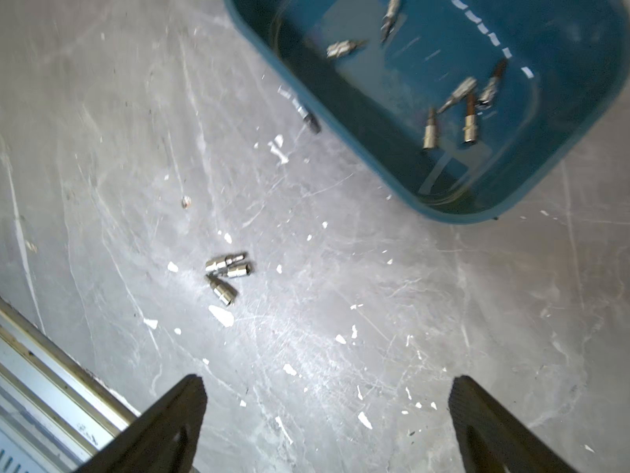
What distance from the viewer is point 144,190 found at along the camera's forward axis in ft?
0.863

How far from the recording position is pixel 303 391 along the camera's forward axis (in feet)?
0.803

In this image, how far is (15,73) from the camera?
0.281m

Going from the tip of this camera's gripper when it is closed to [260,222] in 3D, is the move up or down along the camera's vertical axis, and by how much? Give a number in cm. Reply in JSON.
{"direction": "up", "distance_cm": 6.3}

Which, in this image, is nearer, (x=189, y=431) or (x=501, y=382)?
(x=189, y=431)

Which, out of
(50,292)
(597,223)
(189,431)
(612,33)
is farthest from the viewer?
(50,292)

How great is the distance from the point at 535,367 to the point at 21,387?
0.487 metres

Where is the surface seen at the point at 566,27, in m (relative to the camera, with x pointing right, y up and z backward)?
(0.162, 0.126, -0.167)

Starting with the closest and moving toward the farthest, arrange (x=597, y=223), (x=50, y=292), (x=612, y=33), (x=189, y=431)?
(x=189, y=431) < (x=612, y=33) < (x=597, y=223) < (x=50, y=292)

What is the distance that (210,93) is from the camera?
255 millimetres

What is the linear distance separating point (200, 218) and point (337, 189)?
13.2 cm

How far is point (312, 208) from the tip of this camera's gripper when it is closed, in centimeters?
16.6

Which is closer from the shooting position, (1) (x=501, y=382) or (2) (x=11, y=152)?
(1) (x=501, y=382)

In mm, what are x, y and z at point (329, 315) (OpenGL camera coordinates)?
(14, -66, -241)

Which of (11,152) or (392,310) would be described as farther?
(11,152)

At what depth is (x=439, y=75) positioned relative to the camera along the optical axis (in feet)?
0.733

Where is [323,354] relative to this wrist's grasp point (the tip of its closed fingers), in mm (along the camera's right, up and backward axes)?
(4, -50, -147)

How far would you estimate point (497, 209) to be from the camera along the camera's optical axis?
16.0cm

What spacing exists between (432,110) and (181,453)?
257mm

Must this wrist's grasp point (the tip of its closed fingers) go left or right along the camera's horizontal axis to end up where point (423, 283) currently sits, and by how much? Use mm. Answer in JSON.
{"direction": "right", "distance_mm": 92}

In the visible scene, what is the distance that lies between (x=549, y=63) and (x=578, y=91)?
0.099 feet

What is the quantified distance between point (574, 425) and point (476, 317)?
11.5 cm

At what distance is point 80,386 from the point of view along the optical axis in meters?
0.270

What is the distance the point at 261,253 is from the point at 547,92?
25.8 centimetres

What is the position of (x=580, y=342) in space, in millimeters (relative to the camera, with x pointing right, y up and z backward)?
(222, -83, -215)

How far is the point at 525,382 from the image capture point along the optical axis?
0.221m

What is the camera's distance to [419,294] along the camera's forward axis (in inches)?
9.12
